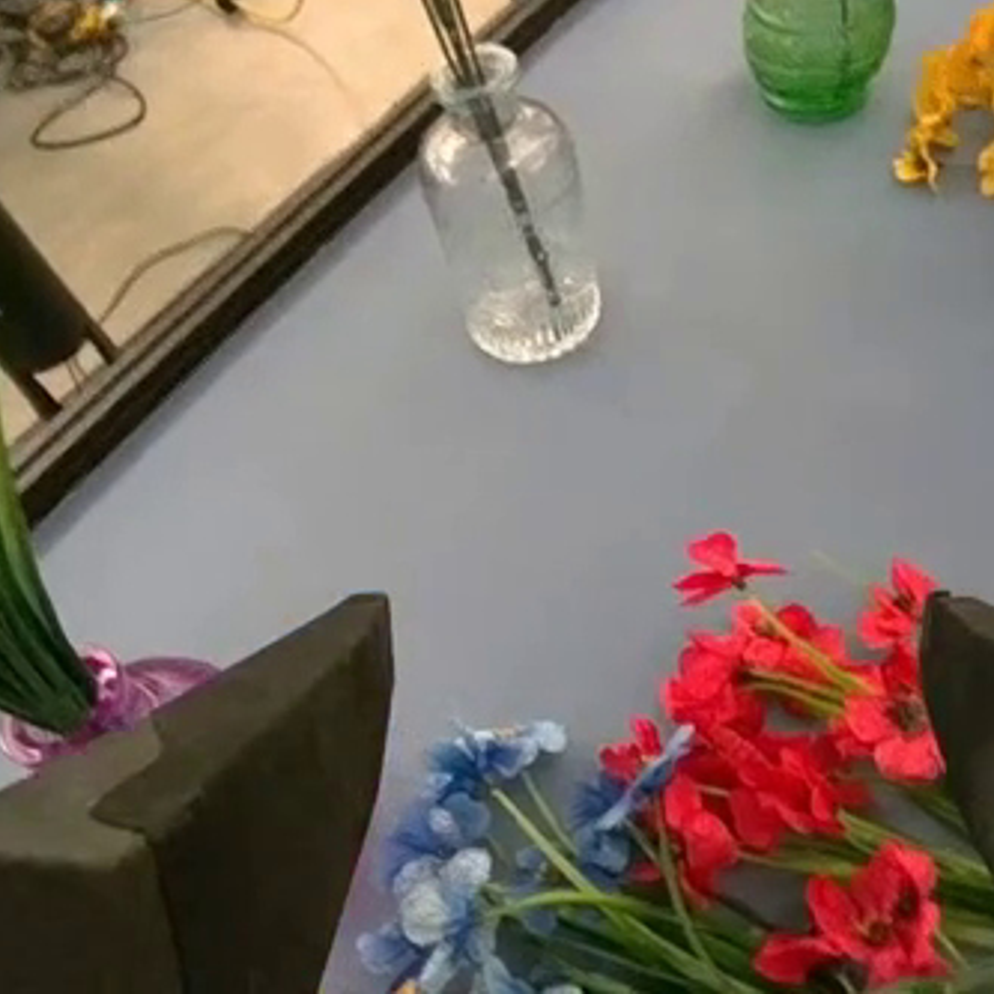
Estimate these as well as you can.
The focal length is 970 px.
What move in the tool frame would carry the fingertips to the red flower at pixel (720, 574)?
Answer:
0.036 m right; 0.080 m down; 0.177 m forward
